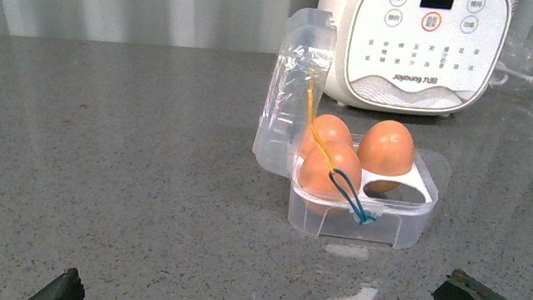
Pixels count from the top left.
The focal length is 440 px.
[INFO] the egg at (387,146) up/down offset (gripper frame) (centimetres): 6.5 down
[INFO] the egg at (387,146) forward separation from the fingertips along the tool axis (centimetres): 22.7
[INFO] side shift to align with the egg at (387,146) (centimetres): 11.8 to the right
